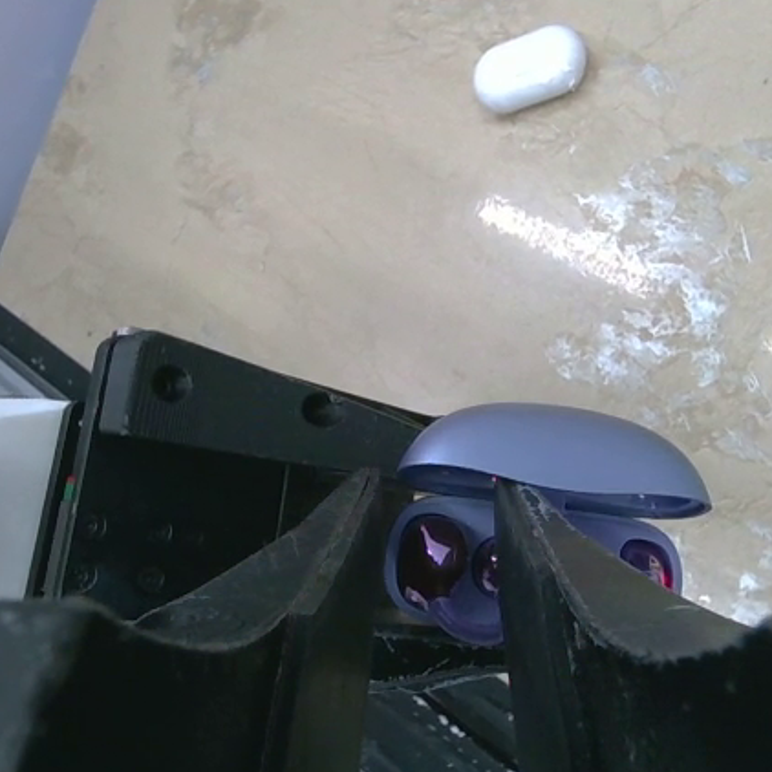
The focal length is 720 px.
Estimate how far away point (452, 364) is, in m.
0.443
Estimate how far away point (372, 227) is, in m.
0.475
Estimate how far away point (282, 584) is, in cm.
8.5
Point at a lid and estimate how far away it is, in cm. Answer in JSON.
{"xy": [597, 463], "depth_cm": 13.8}
